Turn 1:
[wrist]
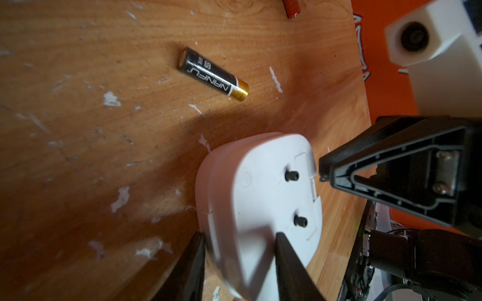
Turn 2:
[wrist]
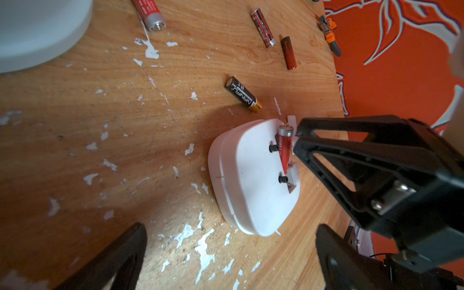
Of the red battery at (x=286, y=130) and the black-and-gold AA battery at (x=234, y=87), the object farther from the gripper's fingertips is the black-and-gold AA battery.
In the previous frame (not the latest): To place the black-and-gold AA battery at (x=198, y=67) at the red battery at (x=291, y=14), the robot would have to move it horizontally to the right in the image.
